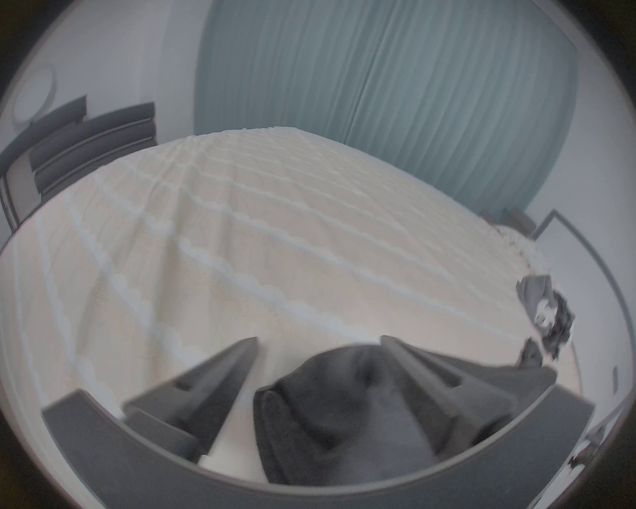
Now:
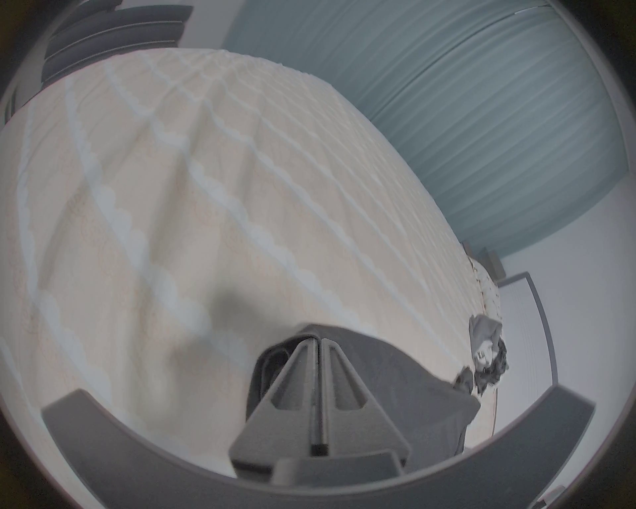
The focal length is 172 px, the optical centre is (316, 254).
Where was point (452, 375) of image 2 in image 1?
[514, 355]
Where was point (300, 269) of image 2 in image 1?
[289, 301]
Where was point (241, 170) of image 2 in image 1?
[221, 233]
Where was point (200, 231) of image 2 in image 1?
[194, 291]
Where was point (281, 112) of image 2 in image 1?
[250, 171]
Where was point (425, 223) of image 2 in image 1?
[429, 212]
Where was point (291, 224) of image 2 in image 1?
[274, 263]
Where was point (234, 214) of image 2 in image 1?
[220, 270]
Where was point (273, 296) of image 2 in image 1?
[265, 331]
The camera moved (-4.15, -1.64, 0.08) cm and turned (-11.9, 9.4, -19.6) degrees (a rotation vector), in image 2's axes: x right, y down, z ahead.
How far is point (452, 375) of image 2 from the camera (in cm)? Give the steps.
Match in image 1: (514, 355)
Lens distortion: too large to triangulate
Depth ≈ 25.5 cm
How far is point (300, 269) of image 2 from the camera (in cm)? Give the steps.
Match in image 1: (289, 301)
Lens distortion: small
With the camera's turn undone = (289, 301) rotated by (11.9, -9.4, 19.6) degrees = (252, 249)
Shift in x = 252 − 300 = -48 px
Pixels from centre = 252 − 316 = -64 px
Depth = (focal length × move right − pixels from centre × move ahead) ÷ shift = (172 × (-4.15) − (-64) × 0.08) ÷ (-48) = (-713.8 − (-5.12)) ÷ (-48) = -708.68 ÷ (-48) = 14.8 cm
